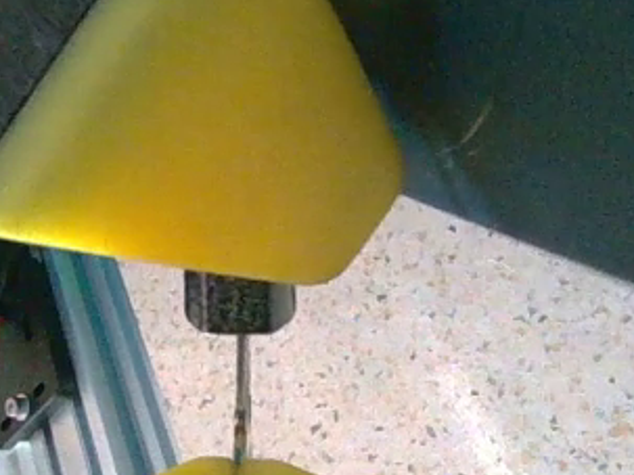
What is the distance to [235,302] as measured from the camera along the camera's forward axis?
9.0 cm

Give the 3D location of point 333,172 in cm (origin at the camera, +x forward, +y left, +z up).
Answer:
(7.6, -0.1, 0.6)

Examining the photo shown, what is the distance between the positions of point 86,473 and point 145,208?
34.9 centimetres

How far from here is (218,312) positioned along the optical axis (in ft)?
0.298

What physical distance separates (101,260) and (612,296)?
0.249 meters

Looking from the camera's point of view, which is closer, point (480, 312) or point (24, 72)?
point (24, 72)

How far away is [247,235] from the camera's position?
7.3 centimetres

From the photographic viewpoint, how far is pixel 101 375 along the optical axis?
15.27 inches

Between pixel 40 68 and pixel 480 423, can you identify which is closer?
pixel 40 68

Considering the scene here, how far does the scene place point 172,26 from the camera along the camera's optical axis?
61mm

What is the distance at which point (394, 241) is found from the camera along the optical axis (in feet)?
0.949

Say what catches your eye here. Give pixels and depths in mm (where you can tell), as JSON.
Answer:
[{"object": "padlock", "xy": [237, 302], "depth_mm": 90}, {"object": "key", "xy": [237, 409]}]

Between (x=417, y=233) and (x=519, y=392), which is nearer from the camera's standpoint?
(x=519, y=392)

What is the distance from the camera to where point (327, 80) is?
0.072 meters

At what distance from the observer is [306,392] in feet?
1.004

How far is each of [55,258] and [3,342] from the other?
0.056 m

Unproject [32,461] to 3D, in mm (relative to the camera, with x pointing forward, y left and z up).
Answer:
(413, 146, -115)

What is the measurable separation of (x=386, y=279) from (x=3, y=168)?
0.235 metres
